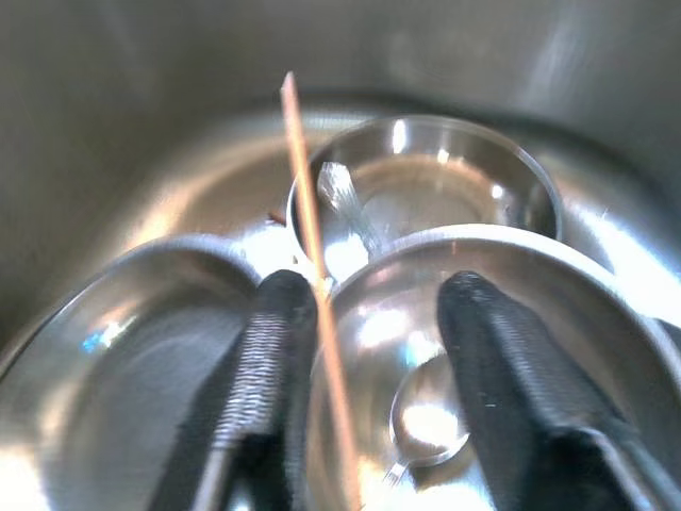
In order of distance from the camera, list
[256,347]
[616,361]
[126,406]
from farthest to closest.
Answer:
[126,406] > [616,361] > [256,347]

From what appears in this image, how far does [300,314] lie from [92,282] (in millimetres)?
200

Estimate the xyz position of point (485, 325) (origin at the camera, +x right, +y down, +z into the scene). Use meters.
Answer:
(0.026, 0.013, 0.076)

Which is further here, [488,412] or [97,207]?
[97,207]

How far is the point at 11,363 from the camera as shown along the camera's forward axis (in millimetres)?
225

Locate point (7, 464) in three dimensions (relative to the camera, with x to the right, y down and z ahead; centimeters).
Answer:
(-15.6, 10.0, 20.2)

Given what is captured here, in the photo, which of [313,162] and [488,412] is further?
[313,162]

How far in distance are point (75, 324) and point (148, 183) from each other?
134mm

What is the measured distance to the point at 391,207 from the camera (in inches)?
12.53

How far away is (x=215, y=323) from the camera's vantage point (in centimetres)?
23.5

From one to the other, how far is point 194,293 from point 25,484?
0.11 metres

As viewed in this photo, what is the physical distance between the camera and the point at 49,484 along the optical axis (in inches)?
7.97

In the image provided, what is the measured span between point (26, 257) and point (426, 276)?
248 millimetres

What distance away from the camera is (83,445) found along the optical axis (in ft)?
0.71

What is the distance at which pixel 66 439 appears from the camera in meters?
0.22

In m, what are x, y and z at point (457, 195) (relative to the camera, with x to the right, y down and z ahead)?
(0.085, -0.041, 0.318)

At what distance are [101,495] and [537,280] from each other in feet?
0.73

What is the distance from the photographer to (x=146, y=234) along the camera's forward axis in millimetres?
326

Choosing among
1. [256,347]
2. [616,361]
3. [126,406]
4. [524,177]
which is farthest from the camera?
[524,177]

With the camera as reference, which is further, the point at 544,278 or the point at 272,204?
the point at 272,204

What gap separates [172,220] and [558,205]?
0.28 metres

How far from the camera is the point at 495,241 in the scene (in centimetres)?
17.7

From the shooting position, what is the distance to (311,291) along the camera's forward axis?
9.4 centimetres
